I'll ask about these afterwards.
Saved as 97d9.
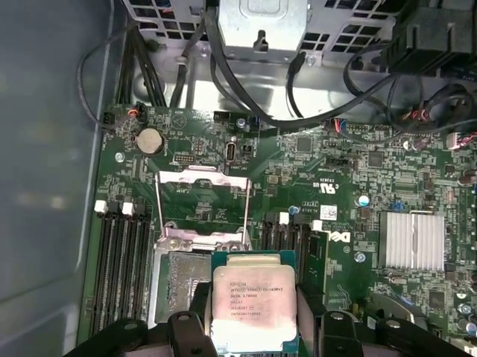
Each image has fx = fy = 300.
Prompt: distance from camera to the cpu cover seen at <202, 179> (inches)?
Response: 9.2 inches

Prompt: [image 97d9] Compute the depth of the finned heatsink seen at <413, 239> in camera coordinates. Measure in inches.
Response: 8.6 inches

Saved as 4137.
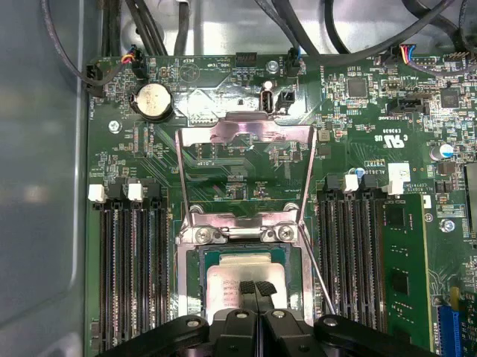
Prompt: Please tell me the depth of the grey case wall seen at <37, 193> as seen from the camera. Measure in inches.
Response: 5.1 inches

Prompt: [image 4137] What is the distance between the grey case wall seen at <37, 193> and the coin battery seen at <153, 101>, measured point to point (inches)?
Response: 3.0 inches

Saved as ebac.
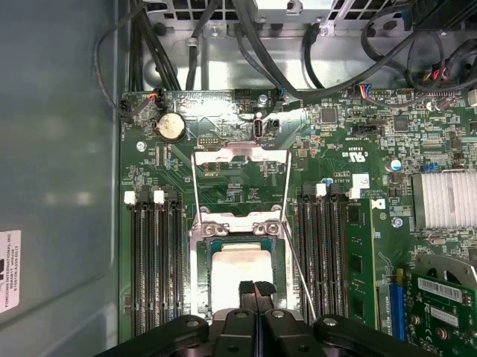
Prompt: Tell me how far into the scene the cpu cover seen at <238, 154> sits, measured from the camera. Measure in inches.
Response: 8.7 inches

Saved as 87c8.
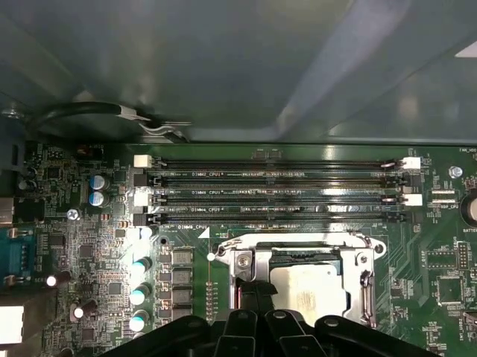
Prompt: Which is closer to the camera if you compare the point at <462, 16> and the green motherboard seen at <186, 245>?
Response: The point at <462, 16>

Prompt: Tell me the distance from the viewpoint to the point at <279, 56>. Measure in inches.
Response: 3.3 inches

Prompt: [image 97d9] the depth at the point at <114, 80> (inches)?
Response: 9.9 inches

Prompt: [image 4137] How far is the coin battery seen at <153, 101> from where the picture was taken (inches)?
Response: 6.7 inches

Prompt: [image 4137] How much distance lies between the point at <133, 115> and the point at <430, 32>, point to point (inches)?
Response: 8.0 inches

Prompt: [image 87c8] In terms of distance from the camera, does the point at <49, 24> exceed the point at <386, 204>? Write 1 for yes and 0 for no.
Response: 0

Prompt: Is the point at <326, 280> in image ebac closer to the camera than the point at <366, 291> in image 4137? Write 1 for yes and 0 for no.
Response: 0

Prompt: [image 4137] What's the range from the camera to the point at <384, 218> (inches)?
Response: 6.4 inches

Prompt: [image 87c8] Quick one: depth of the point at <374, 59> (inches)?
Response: 3.1 inches

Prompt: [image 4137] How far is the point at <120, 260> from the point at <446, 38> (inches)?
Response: 9.9 inches

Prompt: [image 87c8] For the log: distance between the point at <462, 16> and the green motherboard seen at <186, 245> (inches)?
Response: 5.8 inches

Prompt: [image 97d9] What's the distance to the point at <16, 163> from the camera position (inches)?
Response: 6.0 inches

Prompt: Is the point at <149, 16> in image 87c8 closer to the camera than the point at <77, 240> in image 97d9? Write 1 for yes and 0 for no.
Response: 1

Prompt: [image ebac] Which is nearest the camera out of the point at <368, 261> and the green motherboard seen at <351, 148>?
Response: The point at <368, 261>

